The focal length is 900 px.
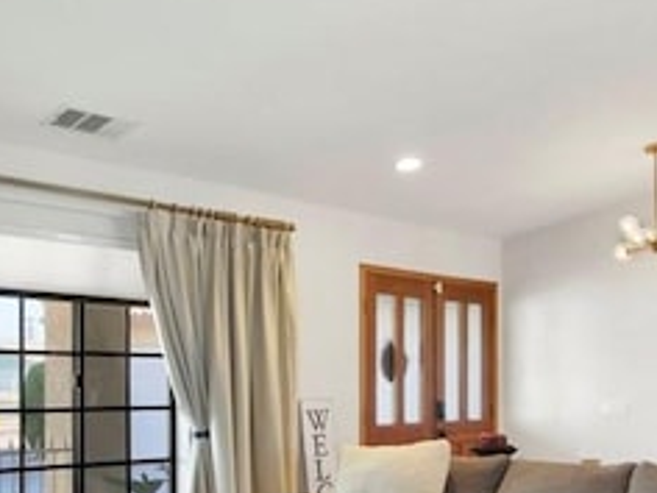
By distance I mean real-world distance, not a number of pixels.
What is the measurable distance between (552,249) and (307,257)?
2437mm

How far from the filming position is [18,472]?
4499 mm

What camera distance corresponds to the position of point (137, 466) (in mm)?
4974

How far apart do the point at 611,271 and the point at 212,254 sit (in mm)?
3466

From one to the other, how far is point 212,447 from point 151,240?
3.81 feet

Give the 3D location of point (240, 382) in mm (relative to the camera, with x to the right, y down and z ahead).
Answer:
(-490, 769, 4959)

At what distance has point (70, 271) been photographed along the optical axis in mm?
4829

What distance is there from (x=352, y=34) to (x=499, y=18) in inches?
24.7

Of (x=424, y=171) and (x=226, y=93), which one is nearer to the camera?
(x=226, y=93)

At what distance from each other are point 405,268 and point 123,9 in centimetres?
350

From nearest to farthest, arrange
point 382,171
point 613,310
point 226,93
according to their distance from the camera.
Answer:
point 226,93 < point 382,171 < point 613,310

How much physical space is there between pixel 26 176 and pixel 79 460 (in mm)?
1513

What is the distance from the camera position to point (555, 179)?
626 centimetres

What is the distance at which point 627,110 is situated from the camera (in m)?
5.22

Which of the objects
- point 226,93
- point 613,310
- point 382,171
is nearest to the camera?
point 226,93

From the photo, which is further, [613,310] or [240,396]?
[613,310]

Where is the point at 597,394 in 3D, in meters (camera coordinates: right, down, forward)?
(2.11, 1.17, 6.98)

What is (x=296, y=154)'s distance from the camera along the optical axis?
5099mm

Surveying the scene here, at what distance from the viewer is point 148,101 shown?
4.21 m

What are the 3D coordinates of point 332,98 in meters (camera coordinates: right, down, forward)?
(0.02, -0.69, 4.51)

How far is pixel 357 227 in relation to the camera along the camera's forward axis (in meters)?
6.20

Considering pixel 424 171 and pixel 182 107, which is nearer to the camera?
pixel 182 107

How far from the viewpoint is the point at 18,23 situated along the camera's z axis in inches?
136
